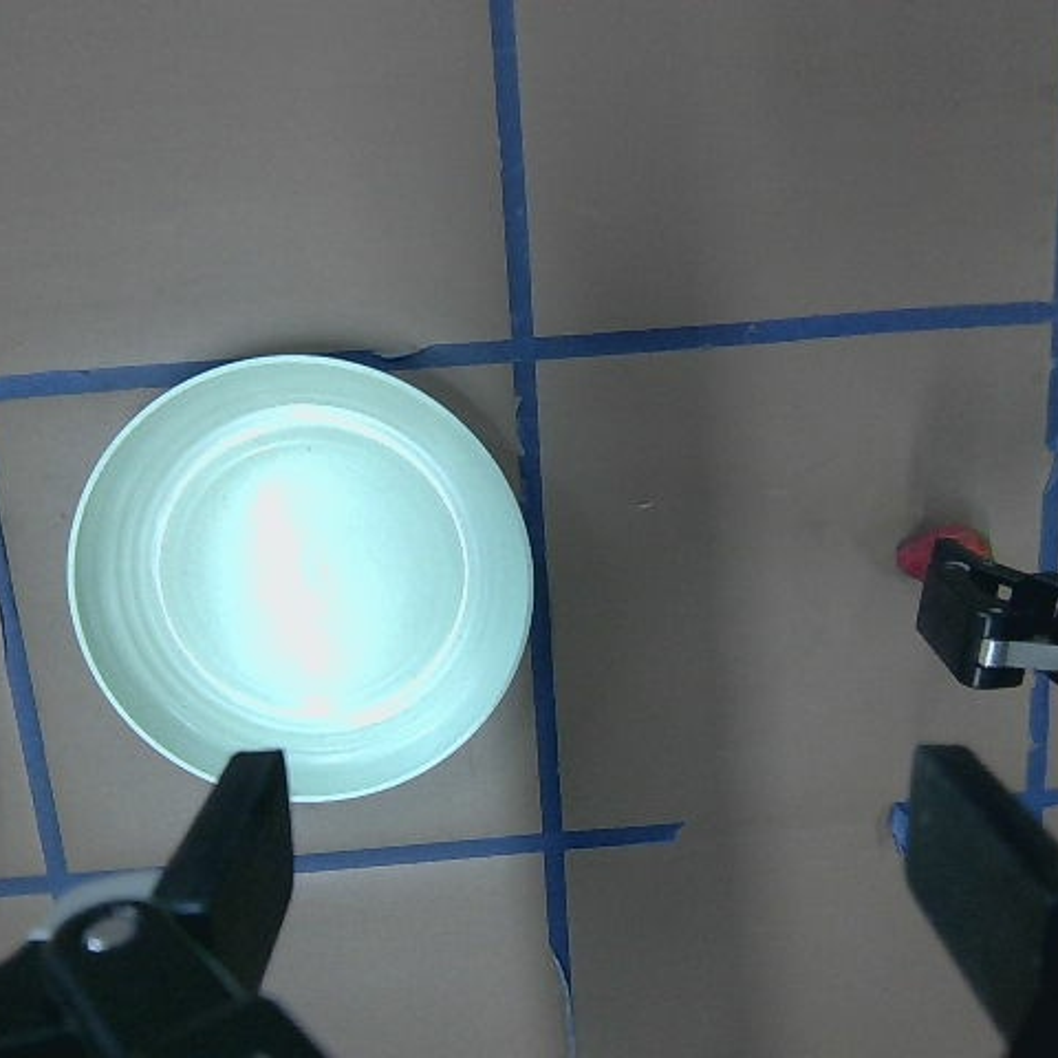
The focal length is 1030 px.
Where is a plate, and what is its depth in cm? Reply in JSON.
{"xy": [300, 574], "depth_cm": 45.8}
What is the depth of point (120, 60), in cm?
41.2
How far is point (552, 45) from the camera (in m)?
0.418
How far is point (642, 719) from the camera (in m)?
0.489
